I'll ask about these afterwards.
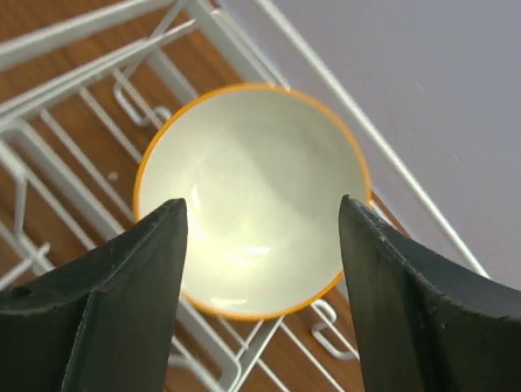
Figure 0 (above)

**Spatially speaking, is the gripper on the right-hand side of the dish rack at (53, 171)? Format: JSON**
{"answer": true}

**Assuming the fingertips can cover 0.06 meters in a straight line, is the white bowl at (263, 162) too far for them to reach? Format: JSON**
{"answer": true}

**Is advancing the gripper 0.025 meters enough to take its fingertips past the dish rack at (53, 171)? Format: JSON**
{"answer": false}

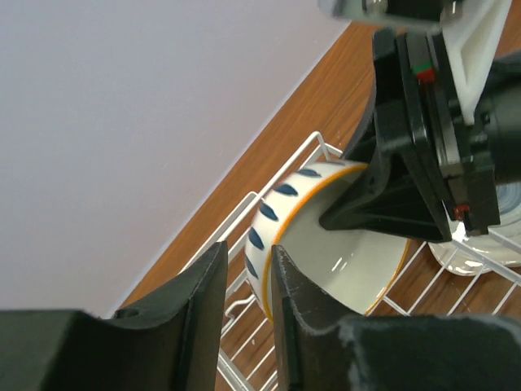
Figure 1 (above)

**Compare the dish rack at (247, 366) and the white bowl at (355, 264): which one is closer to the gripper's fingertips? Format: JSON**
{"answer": "white bowl"}

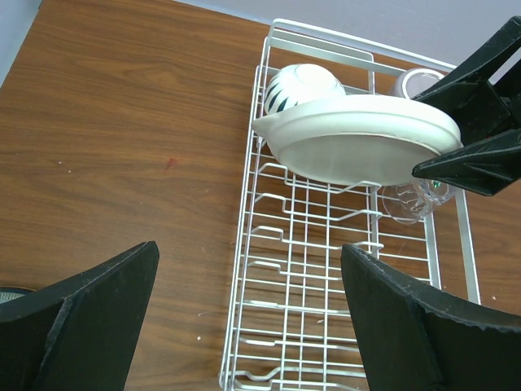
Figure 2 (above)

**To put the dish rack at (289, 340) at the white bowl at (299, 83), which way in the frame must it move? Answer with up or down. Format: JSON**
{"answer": "up"}

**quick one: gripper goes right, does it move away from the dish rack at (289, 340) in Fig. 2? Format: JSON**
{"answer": false}

